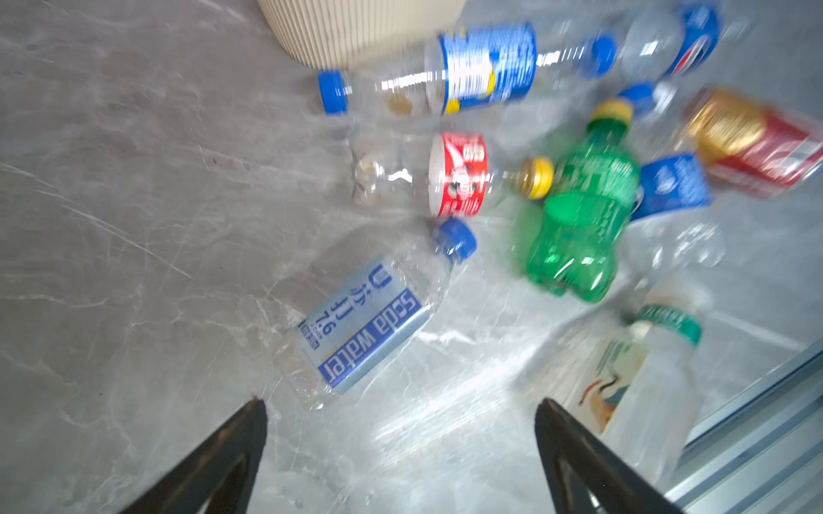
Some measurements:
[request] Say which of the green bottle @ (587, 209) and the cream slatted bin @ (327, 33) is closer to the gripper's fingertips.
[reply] the green bottle
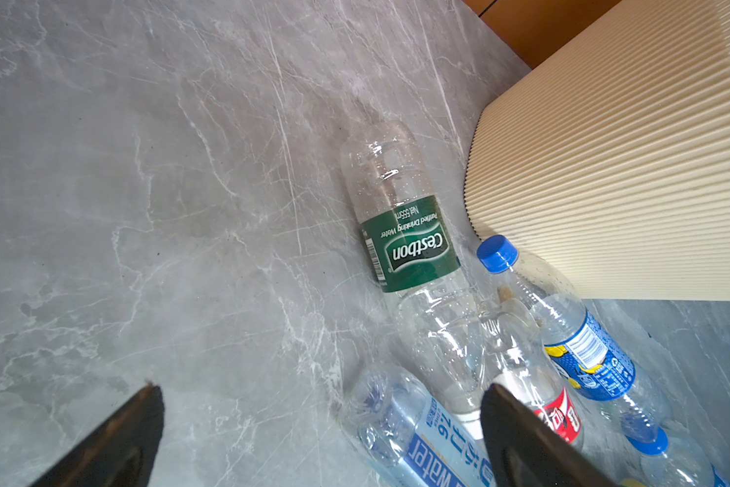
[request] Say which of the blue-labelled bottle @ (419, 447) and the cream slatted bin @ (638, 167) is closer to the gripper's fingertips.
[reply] the blue-labelled bottle
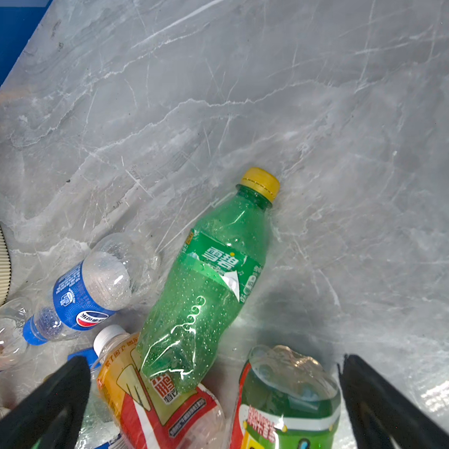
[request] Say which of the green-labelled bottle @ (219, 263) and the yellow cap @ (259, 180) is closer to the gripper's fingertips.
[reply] the green-labelled bottle
